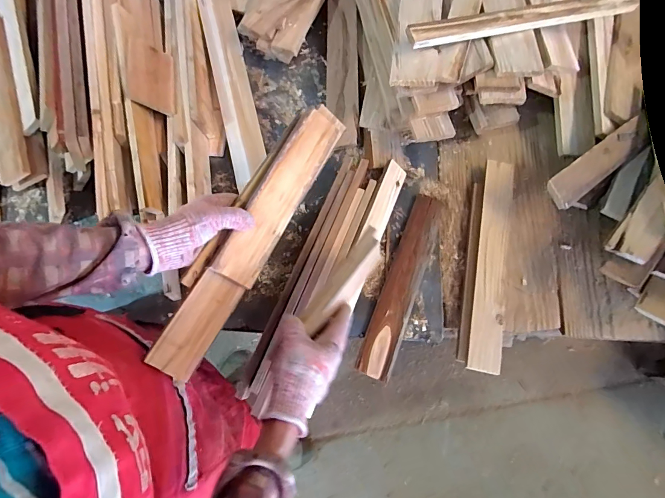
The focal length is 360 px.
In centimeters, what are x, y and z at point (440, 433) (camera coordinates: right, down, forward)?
(35.3, 60.1, 118.3)

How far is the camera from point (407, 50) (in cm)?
62.9

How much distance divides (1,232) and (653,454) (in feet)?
5.450

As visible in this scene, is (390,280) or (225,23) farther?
(225,23)

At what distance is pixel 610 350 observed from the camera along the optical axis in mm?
1266

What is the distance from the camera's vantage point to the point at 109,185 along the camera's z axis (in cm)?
57.5

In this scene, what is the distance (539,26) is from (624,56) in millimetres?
232

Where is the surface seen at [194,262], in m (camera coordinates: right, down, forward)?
(-0.182, 0.018, 0.478)

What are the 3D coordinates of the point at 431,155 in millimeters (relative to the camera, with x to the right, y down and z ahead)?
(208, -197, 761)

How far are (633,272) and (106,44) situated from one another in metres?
0.951

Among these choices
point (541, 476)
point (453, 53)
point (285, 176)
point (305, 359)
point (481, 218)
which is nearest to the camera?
point (305, 359)

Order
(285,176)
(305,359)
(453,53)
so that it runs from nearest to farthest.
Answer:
(305,359) → (285,176) → (453,53)

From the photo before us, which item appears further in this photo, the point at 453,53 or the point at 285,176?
the point at 453,53

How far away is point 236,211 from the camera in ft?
1.538

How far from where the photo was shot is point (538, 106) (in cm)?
77.8

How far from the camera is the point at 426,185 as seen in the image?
733 millimetres

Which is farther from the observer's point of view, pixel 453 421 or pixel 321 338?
pixel 453 421

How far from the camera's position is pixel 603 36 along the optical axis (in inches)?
28.11

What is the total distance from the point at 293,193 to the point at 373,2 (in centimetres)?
51.3

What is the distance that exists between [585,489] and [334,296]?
51.43 inches

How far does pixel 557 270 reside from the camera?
0.679m

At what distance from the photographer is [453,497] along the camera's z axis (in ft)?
3.716

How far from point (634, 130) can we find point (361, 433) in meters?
1.067
